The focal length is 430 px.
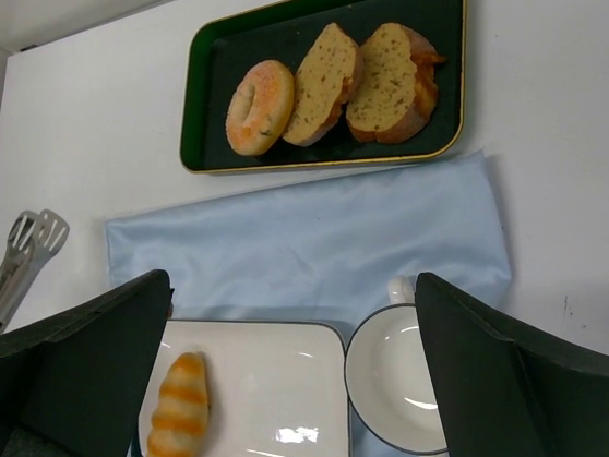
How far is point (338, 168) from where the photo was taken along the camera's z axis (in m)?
0.41

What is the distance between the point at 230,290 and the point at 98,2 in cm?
47.6

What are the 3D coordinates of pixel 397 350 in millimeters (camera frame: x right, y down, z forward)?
(76, 100, 350)

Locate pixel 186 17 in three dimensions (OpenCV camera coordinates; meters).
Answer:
(-0.154, -0.274, 0.553)

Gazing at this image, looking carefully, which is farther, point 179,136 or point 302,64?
point 179,136

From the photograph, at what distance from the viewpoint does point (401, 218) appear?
0.37 metres

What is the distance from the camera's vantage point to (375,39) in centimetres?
38.6

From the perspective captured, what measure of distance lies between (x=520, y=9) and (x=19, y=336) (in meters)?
0.41

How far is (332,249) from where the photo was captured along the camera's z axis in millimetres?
402

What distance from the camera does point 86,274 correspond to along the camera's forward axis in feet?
1.93

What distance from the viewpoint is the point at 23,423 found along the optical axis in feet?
0.25

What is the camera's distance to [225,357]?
1.446 feet

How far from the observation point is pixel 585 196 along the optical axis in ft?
1.03

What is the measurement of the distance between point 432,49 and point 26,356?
15.14 inches

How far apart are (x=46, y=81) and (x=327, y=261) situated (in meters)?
0.60

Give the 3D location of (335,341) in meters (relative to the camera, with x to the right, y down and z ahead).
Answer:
(0.027, 0.098, 0.369)

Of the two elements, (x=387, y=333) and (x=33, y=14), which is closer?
(x=387, y=333)

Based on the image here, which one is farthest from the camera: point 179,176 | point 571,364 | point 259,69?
point 179,176

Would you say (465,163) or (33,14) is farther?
(33,14)

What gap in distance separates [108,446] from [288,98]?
340 millimetres

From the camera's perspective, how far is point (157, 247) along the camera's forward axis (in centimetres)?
51.3

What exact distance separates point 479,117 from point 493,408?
12.78 inches

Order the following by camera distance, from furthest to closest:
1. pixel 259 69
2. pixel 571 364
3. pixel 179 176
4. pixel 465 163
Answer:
pixel 179 176 > pixel 259 69 > pixel 465 163 > pixel 571 364
